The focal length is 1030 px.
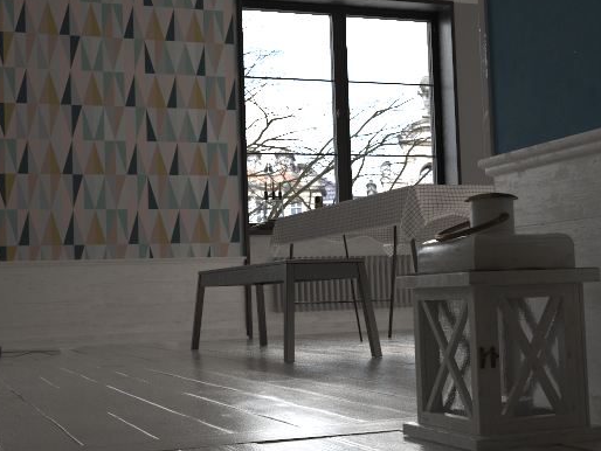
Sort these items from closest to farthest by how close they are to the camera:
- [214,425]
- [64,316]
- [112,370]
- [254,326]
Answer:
[214,425], [112,370], [64,316], [254,326]

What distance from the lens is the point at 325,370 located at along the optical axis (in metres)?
3.96

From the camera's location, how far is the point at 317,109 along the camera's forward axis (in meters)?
41.5

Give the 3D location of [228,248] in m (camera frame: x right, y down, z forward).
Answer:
(-0.52, 0.17, 7.55)

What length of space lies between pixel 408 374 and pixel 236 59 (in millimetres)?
4465

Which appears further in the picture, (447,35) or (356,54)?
(356,54)

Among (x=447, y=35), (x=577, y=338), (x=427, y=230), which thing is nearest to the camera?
(x=577, y=338)

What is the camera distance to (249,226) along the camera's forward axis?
308 inches

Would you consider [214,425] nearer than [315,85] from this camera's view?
Yes

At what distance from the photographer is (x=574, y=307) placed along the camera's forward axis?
1.96 metres

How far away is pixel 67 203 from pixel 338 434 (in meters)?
5.34

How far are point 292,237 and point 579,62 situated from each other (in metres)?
4.16

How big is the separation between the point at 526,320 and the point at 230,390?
153 cm

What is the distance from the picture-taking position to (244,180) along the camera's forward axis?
7.59 metres

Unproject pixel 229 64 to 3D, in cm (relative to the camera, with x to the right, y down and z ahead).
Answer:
(-52, -119, 766)

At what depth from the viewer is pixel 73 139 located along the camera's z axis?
721 centimetres

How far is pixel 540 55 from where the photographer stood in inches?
88.5

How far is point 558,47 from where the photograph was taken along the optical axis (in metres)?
2.19

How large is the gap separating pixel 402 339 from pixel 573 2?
4467mm

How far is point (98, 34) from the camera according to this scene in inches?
289

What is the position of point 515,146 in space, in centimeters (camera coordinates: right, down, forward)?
(49, -18, 235)

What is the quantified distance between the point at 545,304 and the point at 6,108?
5755 millimetres

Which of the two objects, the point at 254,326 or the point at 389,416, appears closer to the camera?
the point at 389,416
